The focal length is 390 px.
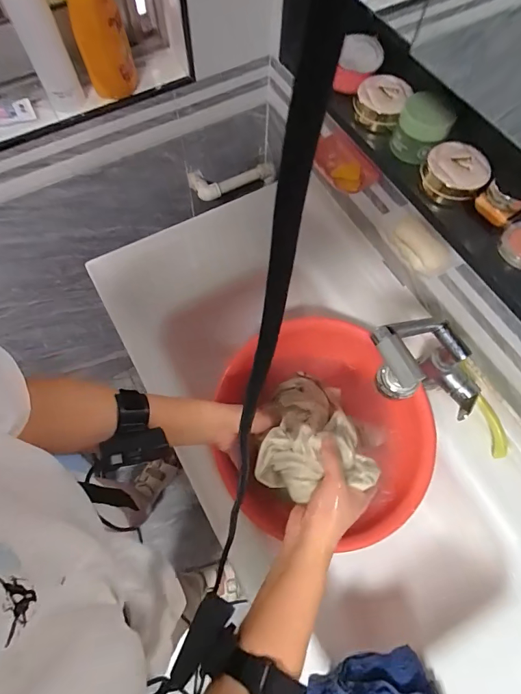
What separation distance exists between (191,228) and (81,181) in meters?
0.247

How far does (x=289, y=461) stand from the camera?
474 millimetres

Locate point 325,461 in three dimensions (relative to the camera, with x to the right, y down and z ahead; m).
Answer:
(0.074, 0.131, 0.449)

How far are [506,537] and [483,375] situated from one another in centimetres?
26.0

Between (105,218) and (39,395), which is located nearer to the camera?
(39,395)

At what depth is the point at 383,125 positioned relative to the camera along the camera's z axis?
525mm

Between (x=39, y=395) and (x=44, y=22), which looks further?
(x=44, y=22)

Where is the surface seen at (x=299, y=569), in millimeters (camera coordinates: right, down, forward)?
(37, 211, 372)

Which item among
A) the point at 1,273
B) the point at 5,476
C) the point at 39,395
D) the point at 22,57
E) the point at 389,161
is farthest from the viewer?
the point at 1,273

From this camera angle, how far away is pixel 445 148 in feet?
1.565

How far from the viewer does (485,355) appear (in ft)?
2.118

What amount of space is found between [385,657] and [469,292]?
1.743 feet

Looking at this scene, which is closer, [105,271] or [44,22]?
[44,22]

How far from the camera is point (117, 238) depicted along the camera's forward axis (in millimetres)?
1006

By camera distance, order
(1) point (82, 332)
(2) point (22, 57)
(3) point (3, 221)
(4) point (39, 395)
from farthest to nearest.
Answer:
(1) point (82, 332)
(3) point (3, 221)
(2) point (22, 57)
(4) point (39, 395)

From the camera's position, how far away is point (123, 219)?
38.05 inches

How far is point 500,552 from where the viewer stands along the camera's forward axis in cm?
63.4

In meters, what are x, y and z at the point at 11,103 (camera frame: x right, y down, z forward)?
(-0.448, -0.439, 0.695)

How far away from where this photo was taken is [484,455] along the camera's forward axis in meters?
0.674

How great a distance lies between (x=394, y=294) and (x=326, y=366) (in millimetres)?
187

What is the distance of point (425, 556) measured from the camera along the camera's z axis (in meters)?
0.681

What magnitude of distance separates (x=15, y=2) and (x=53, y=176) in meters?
0.269

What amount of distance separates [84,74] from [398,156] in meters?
0.701
